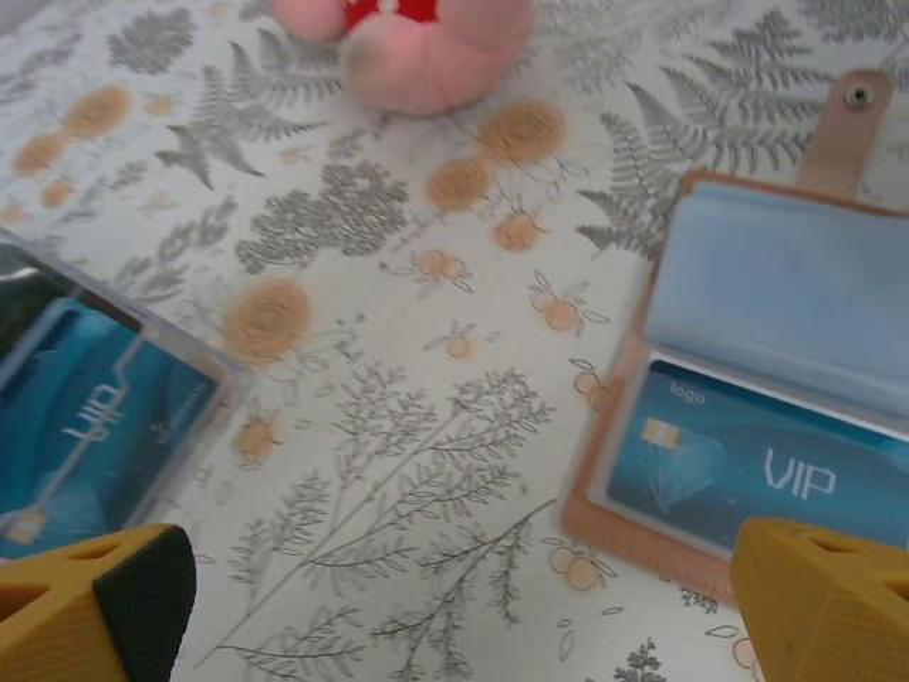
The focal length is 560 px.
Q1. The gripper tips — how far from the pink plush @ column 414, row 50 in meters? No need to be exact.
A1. 0.21

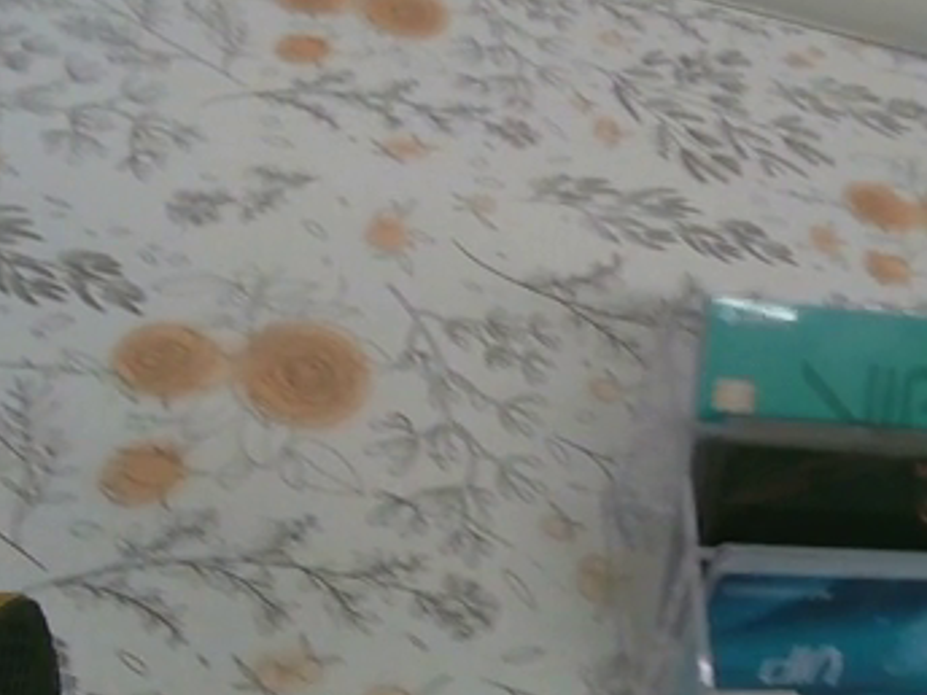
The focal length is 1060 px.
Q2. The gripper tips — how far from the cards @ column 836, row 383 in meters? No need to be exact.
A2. 0.22

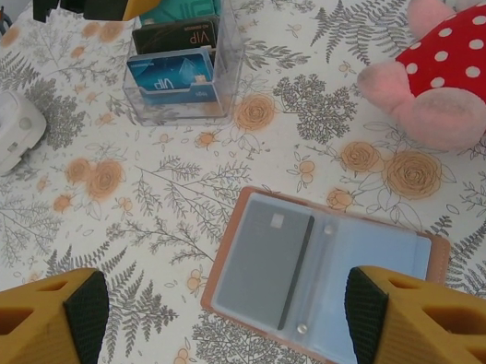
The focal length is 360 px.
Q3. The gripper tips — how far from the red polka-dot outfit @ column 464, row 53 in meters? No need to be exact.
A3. 0.23

